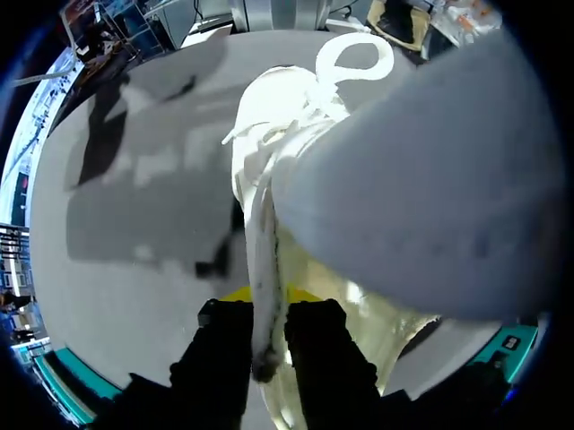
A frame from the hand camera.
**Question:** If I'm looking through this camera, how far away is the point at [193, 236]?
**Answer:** 6.4in.

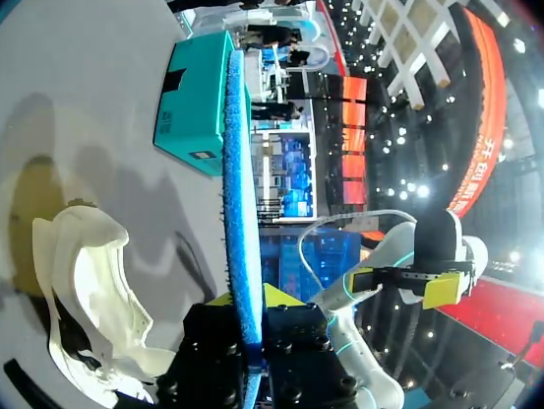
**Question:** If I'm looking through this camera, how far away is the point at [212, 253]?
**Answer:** 28.3in.

